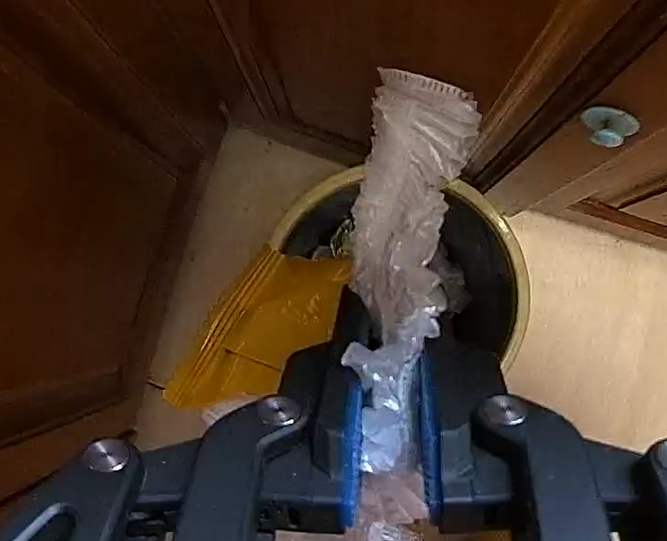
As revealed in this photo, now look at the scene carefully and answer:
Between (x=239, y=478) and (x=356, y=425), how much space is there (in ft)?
0.074

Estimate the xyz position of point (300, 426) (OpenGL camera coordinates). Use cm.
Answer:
(-0.6, -2.5, -8.7)

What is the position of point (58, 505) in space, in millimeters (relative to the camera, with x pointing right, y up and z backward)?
(-40, -35, -70)

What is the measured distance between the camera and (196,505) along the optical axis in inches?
2.79

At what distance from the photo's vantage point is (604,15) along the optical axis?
0.809 feet

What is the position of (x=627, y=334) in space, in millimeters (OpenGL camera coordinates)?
(436, -113, -774)

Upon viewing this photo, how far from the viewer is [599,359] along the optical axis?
2.539 feet

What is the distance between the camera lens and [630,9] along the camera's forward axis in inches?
9.14

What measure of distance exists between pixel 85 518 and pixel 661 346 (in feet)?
2.903

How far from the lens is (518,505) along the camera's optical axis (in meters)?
0.073

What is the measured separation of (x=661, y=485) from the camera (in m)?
0.066

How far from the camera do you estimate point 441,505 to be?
0.077 meters

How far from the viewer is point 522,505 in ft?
0.231

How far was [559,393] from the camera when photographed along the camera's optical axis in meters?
0.775
